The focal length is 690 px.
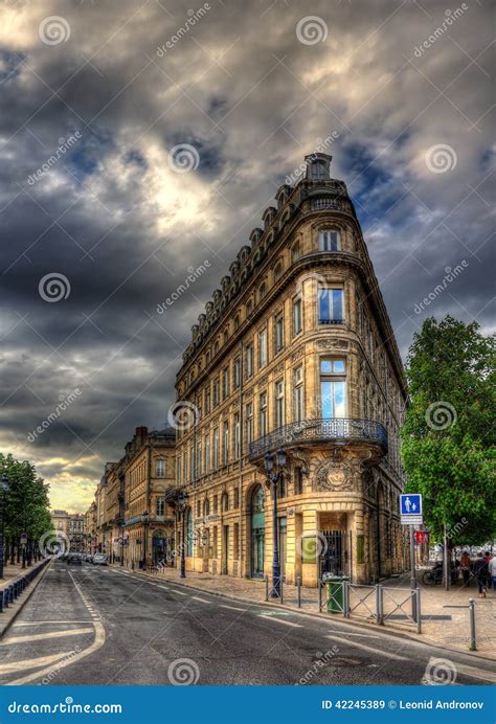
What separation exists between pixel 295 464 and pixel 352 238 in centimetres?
1164

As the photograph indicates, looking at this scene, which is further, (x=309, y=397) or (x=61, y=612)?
(x=309, y=397)

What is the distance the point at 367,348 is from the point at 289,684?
31.4 meters

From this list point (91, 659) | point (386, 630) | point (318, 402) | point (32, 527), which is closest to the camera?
point (91, 659)

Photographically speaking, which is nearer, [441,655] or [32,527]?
[441,655]

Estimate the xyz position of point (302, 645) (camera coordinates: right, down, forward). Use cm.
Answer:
(109, 559, 1364)

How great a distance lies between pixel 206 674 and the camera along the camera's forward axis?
33.7ft

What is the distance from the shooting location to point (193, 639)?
14.3m

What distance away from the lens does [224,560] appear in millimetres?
47688

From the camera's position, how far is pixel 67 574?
52750 millimetres

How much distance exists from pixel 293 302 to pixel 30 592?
18.8 m

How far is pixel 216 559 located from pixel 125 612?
96.4 feet

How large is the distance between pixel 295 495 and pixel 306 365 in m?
6.40

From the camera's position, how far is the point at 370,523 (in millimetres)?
36812

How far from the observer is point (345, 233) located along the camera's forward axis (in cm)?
3456

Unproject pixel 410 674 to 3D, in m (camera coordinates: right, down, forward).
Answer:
(2.48, 4.77, 10.53)

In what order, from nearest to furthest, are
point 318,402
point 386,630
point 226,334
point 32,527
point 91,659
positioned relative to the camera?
point 91,659 < point 386,630 < point 318,402 < point 226,334 < point 32,527

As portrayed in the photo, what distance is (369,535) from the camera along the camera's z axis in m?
35.8

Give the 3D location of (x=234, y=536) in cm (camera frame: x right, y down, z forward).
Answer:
(-85, 1134, 4494)

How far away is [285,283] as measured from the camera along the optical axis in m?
36.7

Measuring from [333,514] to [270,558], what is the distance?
6.56 metres

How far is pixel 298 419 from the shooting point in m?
34.4

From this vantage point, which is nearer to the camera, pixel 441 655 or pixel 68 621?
pixel 441 655
